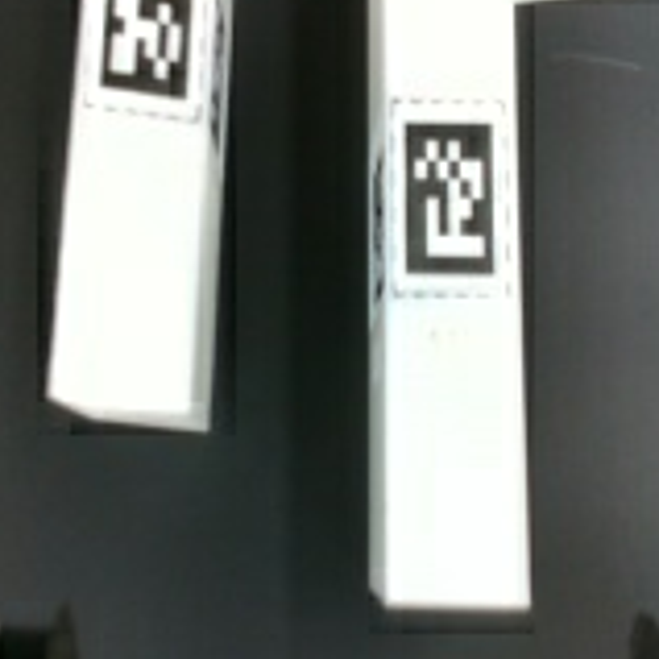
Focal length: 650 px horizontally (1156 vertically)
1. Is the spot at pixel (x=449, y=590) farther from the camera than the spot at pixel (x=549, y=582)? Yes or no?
no
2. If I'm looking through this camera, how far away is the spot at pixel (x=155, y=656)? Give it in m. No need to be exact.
0.17
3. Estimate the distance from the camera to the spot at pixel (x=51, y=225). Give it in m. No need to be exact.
0.18
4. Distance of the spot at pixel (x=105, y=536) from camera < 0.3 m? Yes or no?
yes
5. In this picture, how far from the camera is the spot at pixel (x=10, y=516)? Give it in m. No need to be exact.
0.17
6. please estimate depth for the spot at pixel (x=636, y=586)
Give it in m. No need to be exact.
0.17
